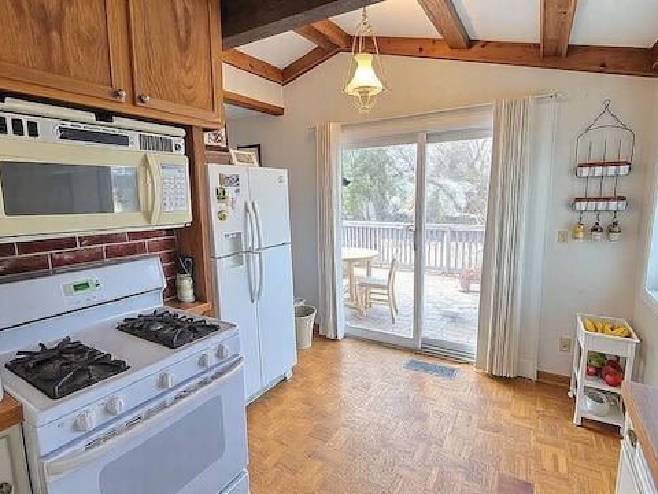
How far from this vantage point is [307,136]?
11.7 feet

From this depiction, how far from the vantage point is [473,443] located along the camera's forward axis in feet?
7.06

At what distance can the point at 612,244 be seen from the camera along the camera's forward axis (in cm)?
249

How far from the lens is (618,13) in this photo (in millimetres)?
1944

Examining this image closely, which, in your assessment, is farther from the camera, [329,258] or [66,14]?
[329,258]

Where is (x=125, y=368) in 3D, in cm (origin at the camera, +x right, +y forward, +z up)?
(-67, 120, -40)

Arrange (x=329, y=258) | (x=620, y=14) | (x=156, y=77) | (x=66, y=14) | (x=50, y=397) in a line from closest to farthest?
(x=50, y=397) < (x=66, y=14) < (x=156, y=77) < (x=620, y=14) < (x=329, y=258)

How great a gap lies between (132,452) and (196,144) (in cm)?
140

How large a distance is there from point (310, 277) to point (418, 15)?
244 centimetres

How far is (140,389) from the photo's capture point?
1.19 meters

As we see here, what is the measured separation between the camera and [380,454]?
208 centimetres

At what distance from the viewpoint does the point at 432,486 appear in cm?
185

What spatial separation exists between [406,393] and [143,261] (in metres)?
2.00

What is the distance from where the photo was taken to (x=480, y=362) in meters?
2.95

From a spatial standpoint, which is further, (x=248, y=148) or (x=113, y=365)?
(x=248, y=148)

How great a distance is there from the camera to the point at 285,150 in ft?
12.2

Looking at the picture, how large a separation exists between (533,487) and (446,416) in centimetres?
63

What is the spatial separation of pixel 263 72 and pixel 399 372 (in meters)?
2.89

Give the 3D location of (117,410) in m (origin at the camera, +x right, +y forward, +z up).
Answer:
(-0.64, 1.11, -0.50)

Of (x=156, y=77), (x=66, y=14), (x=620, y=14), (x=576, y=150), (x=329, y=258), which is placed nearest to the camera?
(x=66, y=14)

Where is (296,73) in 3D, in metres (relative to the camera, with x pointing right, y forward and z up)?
(-0.31, 3.48, 1.65)

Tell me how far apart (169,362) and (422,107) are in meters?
2.64
